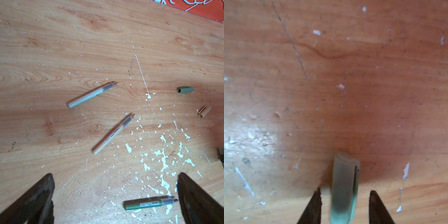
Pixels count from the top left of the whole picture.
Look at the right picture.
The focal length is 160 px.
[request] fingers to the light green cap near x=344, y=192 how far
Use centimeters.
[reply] Roughly 0.6 centimeters
